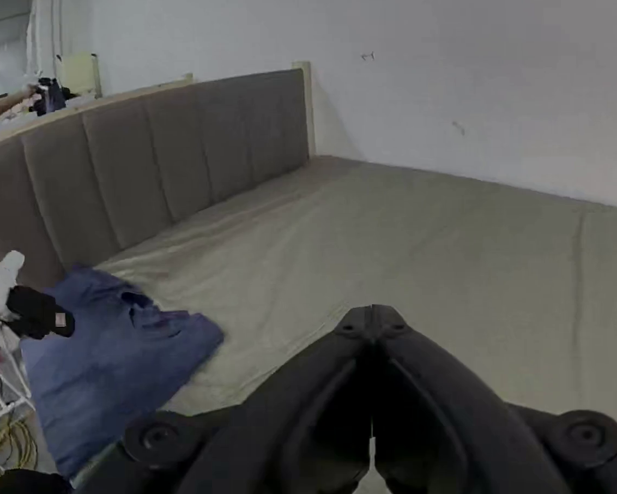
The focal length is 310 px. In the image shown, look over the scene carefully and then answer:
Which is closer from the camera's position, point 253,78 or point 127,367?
point 127,367

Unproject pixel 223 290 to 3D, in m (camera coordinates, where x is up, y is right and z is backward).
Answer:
(-0.086, -0.162, -0.582)

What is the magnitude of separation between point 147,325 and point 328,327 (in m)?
0.323

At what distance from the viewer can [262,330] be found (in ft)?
1.618

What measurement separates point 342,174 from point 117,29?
112.89 inches

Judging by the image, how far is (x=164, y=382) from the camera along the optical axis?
414 mm

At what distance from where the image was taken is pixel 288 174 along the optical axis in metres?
1.077

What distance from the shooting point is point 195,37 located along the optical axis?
142.7cm

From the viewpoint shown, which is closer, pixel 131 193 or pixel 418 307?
pixel 418 307

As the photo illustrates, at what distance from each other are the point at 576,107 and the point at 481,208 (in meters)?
0.419

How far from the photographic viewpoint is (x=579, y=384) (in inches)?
11.46

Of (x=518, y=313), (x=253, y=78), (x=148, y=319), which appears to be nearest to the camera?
(x=518, y=313)

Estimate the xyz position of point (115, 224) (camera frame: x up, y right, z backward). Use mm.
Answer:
(32, -493, -702)

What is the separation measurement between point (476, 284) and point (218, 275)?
1.624 feet

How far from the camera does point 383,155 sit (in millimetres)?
1063

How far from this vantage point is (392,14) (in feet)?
2.504

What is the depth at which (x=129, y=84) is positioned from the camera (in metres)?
2.291

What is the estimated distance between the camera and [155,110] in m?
0.681

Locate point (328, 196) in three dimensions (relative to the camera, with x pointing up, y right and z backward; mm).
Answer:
(146, 58, -882)

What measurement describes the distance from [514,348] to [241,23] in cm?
155.6

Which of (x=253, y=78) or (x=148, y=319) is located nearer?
(x=148, y=319)

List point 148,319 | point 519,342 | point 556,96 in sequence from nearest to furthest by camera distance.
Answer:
point 519,342
point 148,319
point 556,96

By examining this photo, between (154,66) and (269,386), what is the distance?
250.1cm
